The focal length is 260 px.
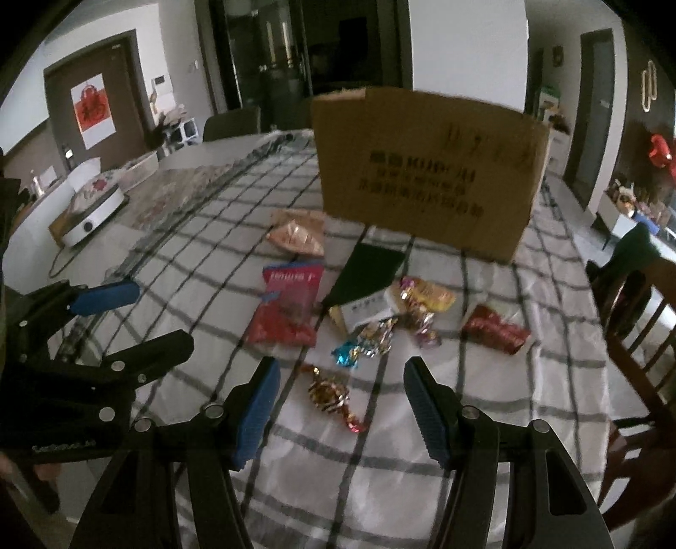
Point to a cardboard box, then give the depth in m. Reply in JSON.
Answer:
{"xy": [427, 168], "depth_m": 0.212}

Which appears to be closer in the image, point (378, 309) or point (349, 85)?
point (378, 309)

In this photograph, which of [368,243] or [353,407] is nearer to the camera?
[353,407]

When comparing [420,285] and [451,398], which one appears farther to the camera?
[420,285]

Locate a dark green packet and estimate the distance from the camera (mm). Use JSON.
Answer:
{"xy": [367, 275], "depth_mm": 236}

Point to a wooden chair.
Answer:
(639, 371)

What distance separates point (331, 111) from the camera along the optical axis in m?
0.21

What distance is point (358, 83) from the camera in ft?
4.17

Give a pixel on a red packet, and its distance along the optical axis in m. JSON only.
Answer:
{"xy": [287, 308], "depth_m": 0.205}

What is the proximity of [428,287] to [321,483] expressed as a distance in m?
0.17

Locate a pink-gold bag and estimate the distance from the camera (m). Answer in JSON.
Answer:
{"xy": [298, 232], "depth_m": 0.256}

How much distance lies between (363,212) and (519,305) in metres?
0.20

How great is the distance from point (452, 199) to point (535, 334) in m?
0.14

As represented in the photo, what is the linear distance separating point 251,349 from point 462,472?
18.3 cm

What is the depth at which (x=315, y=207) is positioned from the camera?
34.3 cm

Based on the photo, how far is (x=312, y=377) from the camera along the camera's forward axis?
17.8 centimetres

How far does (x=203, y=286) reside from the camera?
0.26 meters

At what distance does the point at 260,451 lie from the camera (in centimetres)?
14.2

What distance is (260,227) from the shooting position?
32.2 cm

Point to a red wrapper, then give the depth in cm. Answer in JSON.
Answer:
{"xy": [497, 330], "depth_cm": 17.3}

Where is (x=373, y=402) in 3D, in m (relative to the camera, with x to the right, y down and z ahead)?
(0.021, 0.075, 0.164)

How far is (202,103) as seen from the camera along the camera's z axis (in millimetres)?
1511

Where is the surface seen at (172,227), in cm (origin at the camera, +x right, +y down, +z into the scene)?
(-28.9, -10.8, 36.7)
